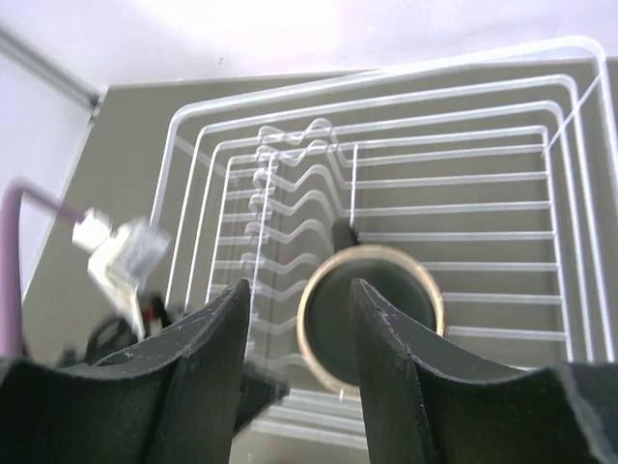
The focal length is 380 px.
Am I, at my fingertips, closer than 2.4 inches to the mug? No.
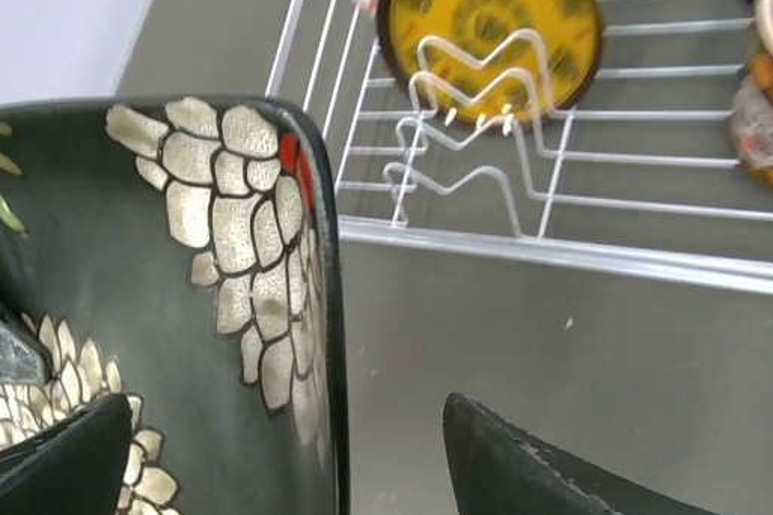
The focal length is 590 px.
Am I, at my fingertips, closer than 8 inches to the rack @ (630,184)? No.
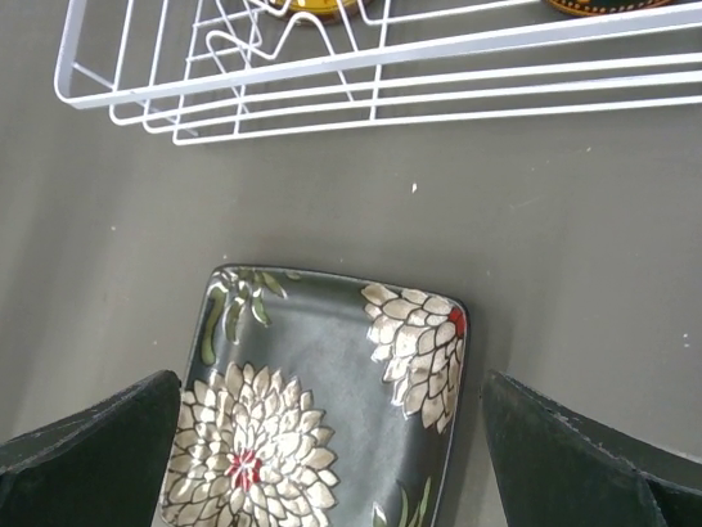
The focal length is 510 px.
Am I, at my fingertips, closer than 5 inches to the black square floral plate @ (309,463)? No.
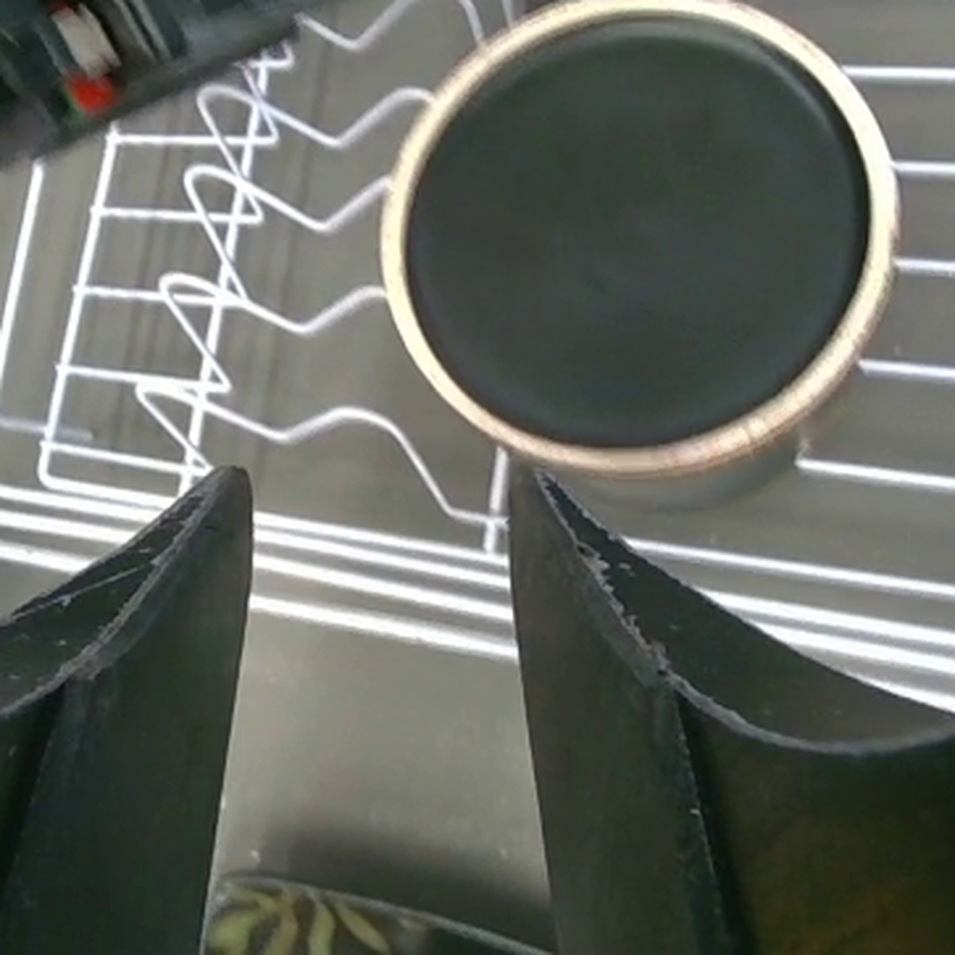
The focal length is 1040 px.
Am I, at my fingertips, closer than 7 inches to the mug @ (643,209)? Yes.
